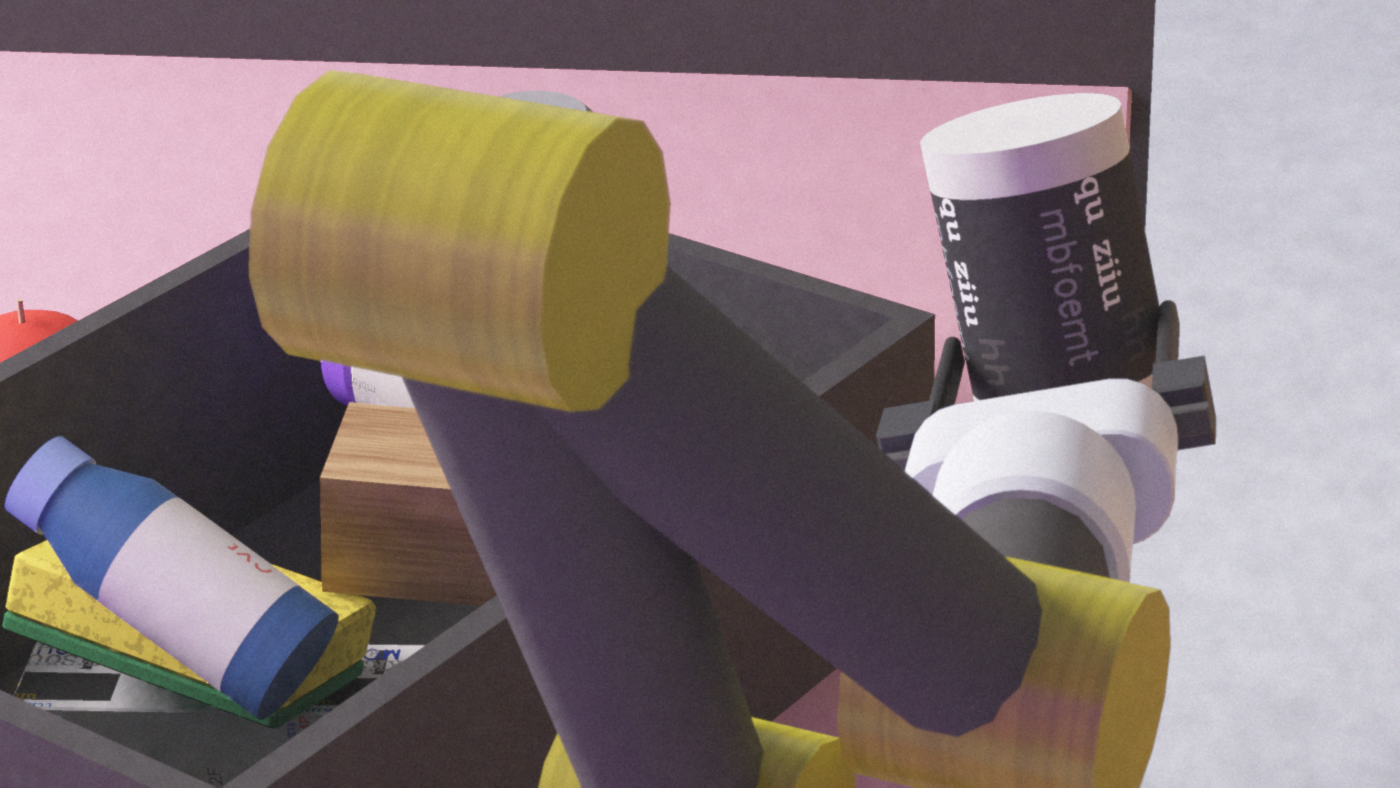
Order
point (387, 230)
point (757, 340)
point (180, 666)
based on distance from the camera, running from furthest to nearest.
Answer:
point (757, 340), point (180, 666), point (387, 230)

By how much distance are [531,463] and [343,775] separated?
332 millimetres

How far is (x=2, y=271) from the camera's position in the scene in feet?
5.159

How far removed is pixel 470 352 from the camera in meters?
0.678

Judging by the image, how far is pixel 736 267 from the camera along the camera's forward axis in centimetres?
129.3

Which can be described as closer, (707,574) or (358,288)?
(358,288)

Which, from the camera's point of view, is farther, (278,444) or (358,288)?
(278,444)

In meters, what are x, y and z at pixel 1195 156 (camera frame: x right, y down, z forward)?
(0.475, -0.228, 3.287)

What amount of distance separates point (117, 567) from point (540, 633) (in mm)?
346

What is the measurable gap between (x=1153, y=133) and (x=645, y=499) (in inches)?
104.30

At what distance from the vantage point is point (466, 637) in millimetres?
1072

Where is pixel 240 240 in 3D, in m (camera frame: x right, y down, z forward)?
(-0.177, -0.059, 1.323)

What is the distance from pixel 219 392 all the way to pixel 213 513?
51 millimetres

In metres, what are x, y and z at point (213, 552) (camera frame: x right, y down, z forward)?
(-0.155, 0.051, 1.095)

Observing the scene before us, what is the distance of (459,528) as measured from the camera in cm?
116.5

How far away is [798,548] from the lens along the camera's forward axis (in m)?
0.758

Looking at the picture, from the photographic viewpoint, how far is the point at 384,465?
1169mm

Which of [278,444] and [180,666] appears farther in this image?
[278,444]

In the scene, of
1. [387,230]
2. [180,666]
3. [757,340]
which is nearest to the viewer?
[387,230]

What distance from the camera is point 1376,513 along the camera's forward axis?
8.858 feet

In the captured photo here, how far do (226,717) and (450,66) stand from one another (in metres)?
0.655

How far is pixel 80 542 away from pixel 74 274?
1.611 feet

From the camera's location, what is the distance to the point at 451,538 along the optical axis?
116.7 cm
